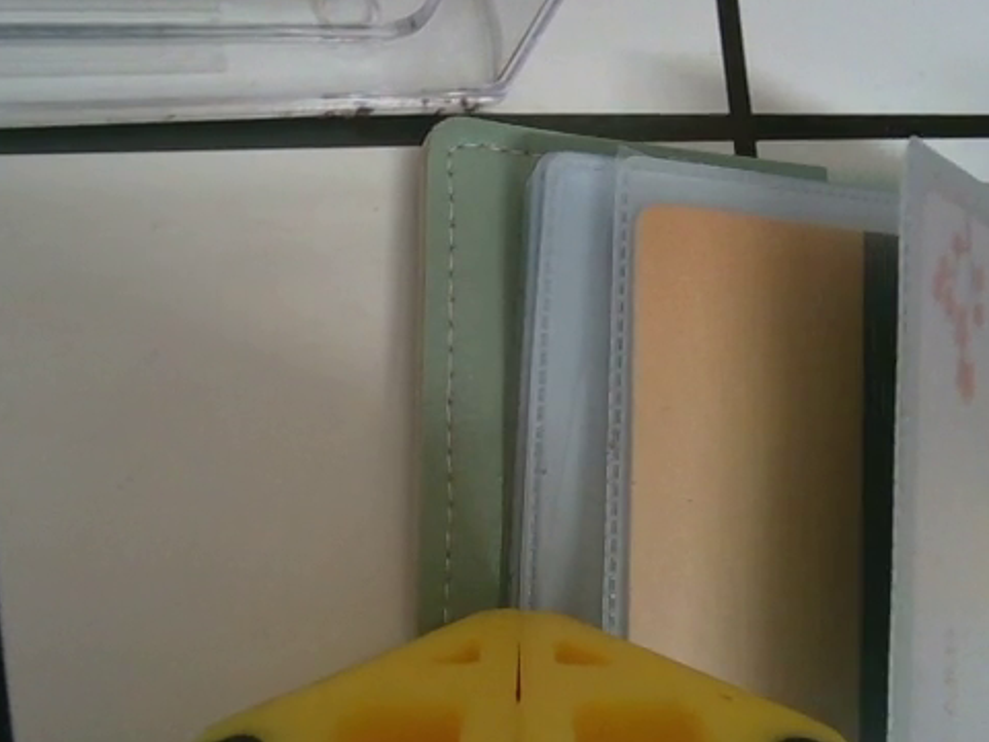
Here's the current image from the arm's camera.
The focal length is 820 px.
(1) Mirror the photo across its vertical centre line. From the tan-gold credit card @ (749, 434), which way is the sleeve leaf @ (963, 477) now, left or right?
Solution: left
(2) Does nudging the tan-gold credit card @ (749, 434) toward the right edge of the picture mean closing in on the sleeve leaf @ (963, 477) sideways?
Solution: yes
